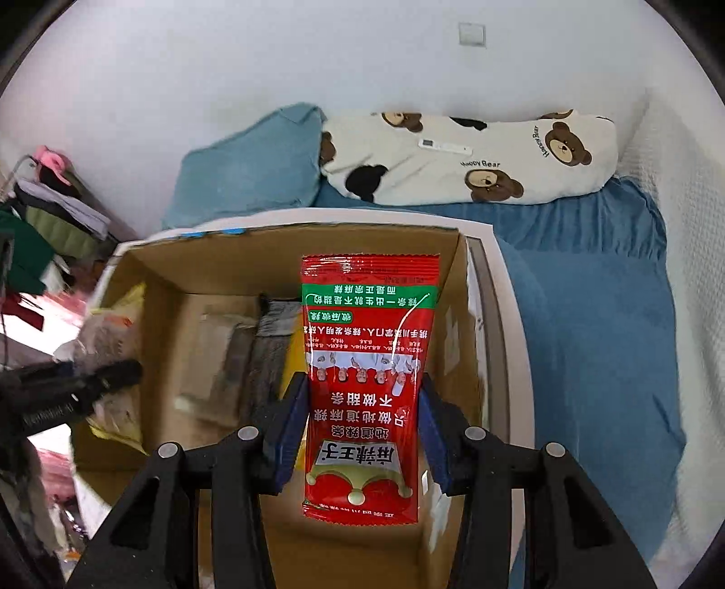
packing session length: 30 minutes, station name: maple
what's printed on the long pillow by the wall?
cartoon bear faces and some lettering
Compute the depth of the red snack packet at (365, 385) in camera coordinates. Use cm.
About 10.3cm
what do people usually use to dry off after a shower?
a towel
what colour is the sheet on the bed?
the sheet on the bed is blue.
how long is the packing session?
the packing session is 30 minutes long.
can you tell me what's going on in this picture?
a black gripper is holding a red snack packet above an open cardboard box with a few other packages inside. behind the box is a bed with blue bedding and a couple of pillows against a pale wall. some clothes are piled or hanging over on the left.
